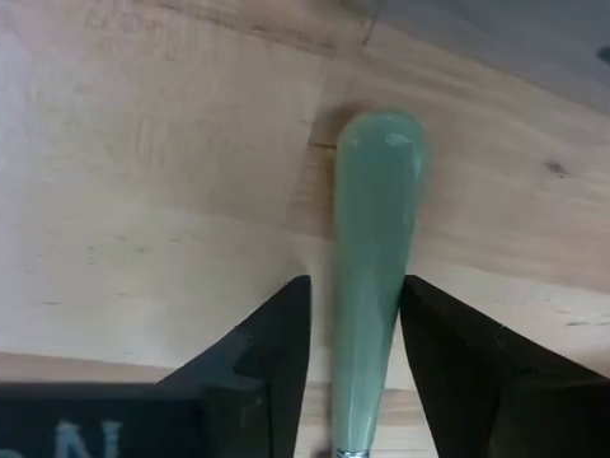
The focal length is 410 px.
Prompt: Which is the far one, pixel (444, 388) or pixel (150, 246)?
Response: pixel (150, 246)

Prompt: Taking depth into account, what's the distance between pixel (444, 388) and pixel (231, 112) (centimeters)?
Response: about 7.2 cm

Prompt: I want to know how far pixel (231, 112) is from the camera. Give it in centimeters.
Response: about 9.2 cm

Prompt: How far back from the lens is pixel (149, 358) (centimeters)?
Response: about 11.1 cm

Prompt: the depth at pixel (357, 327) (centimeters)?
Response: about 10.4 cm

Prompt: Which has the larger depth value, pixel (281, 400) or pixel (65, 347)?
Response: pixel (65, 347)

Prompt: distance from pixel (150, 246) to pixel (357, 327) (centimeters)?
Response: about 5.4 cm

